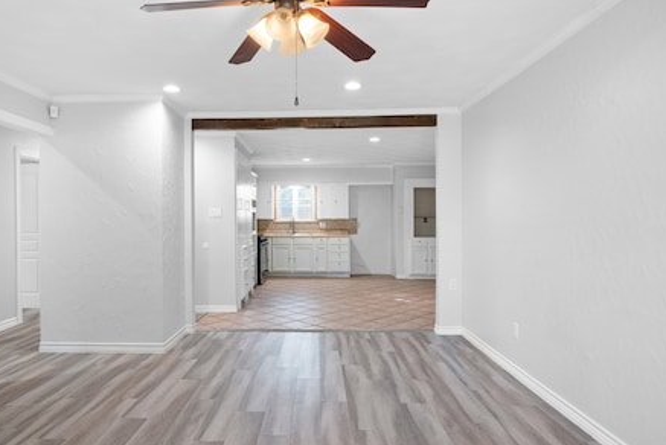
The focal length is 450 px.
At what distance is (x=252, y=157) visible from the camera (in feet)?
27.7

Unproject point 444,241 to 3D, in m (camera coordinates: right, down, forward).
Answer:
(1.17, 0.21, 4.91)

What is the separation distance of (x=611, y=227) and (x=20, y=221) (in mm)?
5936

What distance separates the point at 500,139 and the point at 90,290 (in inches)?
155

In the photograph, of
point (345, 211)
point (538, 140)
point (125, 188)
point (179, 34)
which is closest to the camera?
point (179, 34)

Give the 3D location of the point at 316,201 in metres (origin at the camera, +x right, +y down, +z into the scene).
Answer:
(-0.40, -0.44, 9.76)

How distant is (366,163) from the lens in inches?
374

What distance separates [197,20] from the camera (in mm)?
2580

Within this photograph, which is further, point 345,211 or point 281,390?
point 345,211

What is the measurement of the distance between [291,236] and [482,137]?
569 cm

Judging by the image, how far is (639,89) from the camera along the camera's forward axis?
2329 millimetres

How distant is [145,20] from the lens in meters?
2.56

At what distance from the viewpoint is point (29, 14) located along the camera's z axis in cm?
245

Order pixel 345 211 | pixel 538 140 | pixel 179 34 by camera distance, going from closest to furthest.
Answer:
pixel 179 34, pixel 538 140, pixel 345 211

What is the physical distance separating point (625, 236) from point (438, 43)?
165 cm

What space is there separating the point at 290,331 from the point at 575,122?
3.33 meters

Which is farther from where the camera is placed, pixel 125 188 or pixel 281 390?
pixel 125 188

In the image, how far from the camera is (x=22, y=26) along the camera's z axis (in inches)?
102

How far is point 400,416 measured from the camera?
2831 millimetres

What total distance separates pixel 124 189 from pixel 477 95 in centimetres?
344

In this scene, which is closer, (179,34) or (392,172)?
(179,34)

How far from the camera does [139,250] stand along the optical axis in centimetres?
404

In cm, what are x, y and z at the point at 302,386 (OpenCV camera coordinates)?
(-24, 123, 331)
